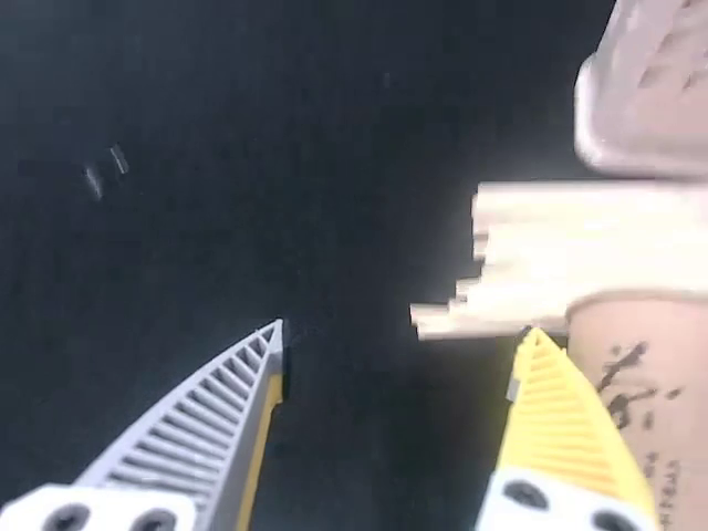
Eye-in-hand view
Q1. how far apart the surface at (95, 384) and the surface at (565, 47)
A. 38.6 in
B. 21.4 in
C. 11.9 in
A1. C.

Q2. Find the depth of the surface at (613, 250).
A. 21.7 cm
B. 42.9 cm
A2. A.

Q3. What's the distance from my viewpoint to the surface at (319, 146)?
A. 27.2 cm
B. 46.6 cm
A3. A.

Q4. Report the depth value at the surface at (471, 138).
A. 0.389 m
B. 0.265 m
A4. B.

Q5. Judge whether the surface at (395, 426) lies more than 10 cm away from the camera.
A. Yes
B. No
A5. A.

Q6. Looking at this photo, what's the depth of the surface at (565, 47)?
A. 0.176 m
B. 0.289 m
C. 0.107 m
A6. B.

